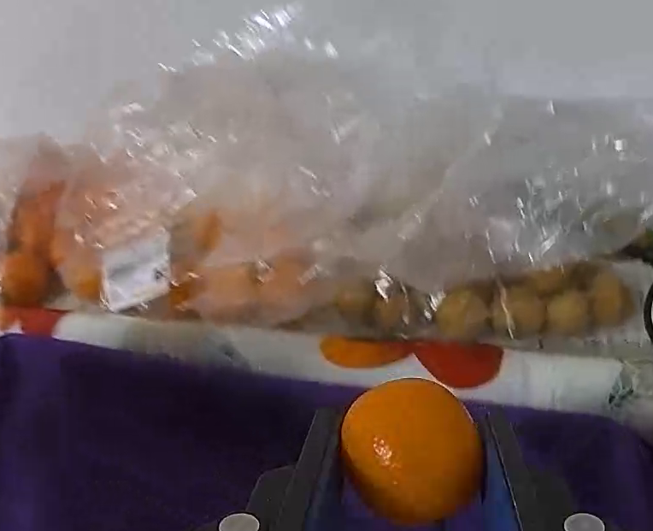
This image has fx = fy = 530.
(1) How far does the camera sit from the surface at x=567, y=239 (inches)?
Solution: 7.3in.
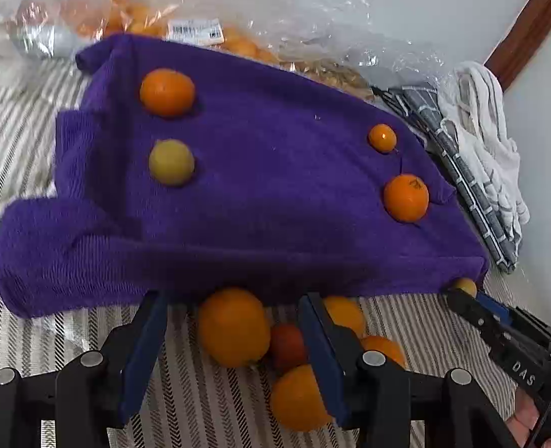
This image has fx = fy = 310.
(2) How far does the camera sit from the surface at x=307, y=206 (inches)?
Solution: 8.6in.
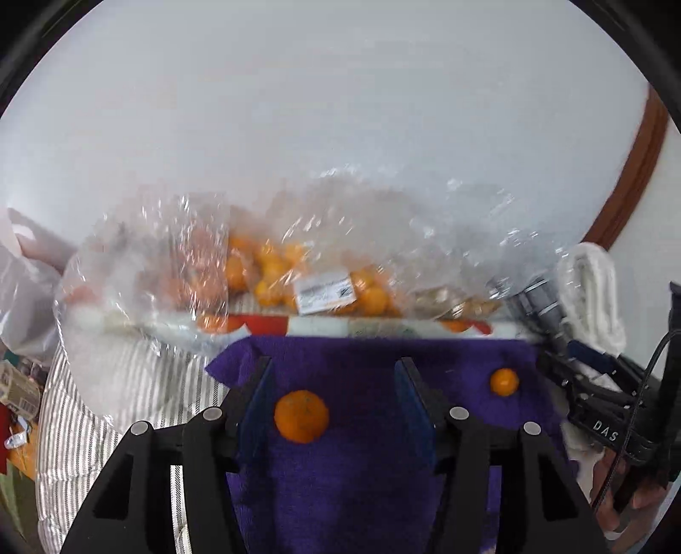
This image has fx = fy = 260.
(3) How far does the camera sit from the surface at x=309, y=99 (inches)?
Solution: 7.9in.
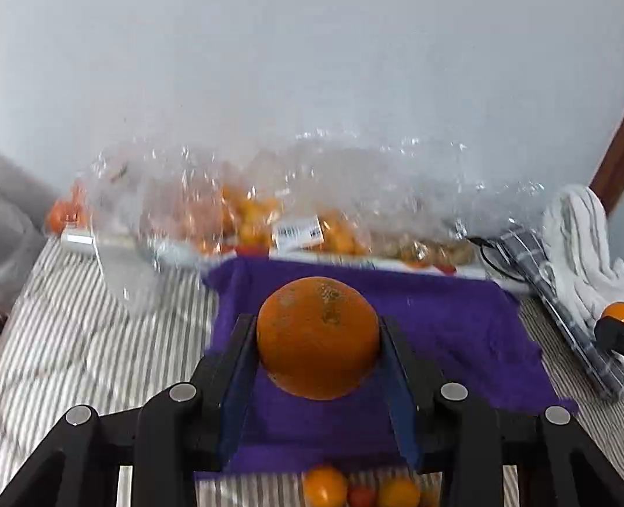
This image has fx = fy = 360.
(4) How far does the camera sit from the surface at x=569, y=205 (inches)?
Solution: 17.4in.
